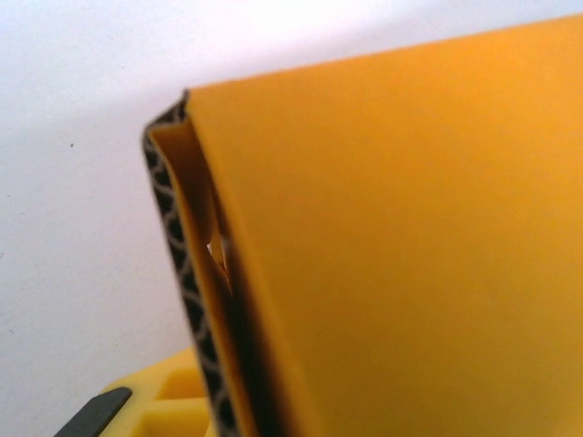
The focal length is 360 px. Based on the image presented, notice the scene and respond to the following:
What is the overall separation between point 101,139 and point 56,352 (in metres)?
0.077

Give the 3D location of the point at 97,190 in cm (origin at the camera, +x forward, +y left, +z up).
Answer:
(13.0, 7.0, 1.0)

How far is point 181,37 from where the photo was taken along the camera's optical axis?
15.8cm

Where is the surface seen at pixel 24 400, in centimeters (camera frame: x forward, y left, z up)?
(10.6, 7.9, -5.4)

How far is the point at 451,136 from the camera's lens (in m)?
0.067

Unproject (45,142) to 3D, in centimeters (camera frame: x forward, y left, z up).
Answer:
(13.2, 9.1, 2.8)

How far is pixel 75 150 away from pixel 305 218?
113 millimetres

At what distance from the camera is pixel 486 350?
0.052 meters

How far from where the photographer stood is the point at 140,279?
0.403ft

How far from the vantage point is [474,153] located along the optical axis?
0.215 feet

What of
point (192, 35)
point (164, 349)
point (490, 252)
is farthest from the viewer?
point (192, 35)

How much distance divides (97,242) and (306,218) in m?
0.095

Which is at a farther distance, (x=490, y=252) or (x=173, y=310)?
(x=173, y=310)

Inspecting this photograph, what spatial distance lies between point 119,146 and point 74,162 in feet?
0.056

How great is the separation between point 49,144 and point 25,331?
0.067 meters

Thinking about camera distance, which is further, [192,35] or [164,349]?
[192,35]

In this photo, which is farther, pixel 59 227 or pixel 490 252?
pixel 59 227

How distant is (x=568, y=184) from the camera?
6.3 centimetres

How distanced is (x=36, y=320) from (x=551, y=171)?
0.143m

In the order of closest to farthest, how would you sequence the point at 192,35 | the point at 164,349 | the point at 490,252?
the point at 490,252 → the point at 164,349 → the point at 192,35

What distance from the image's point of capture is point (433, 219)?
6.0 cm

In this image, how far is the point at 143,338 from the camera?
11.7 cm

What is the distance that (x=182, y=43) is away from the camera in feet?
0.517
